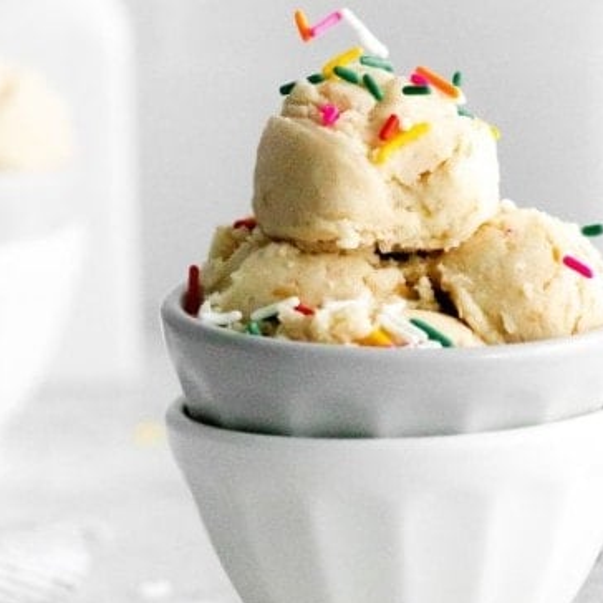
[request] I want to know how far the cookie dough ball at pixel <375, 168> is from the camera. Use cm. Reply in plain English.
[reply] About 82.7 cm.
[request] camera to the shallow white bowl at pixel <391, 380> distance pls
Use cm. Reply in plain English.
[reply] About 80.8 cm.
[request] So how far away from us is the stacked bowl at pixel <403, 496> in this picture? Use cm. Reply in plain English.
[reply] The camera is 81.0 cm from the stacked bowl at pixel <403, 496>.
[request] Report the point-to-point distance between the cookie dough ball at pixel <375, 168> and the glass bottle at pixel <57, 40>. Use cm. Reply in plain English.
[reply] Roughly 44.9 cm.
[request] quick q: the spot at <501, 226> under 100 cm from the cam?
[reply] Yes
